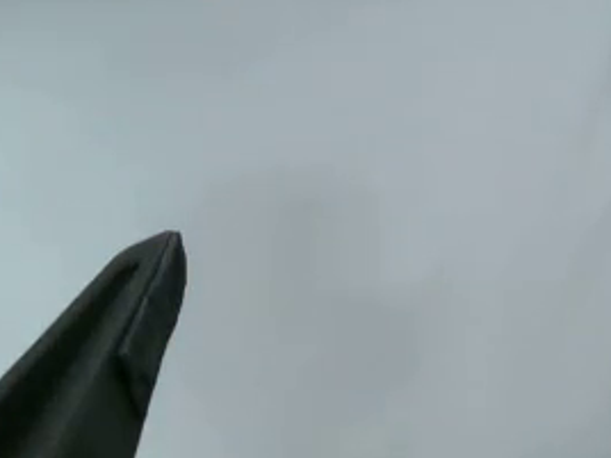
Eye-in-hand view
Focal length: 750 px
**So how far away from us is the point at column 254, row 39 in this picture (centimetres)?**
26.2 centimetres

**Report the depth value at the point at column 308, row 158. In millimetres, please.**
288 millimetres

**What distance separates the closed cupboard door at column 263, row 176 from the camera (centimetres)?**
28.5 centimetres

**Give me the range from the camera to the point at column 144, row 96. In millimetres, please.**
259 millimetres

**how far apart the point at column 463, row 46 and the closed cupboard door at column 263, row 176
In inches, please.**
3.6 inches

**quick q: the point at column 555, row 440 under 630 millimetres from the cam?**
yes

